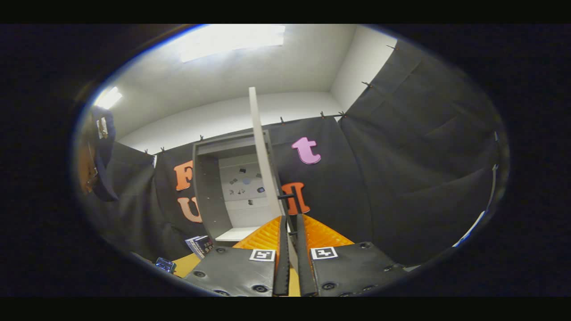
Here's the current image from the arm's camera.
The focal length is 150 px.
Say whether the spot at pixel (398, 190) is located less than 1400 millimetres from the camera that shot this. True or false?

True

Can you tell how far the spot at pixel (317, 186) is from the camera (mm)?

1100 millimetres

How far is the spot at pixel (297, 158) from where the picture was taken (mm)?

1161 millimetres

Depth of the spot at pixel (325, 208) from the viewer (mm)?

1052 millimetres

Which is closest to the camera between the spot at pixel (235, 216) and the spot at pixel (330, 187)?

The spot at pixel (235, 216)

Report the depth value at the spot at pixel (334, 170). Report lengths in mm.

1131 millimetres

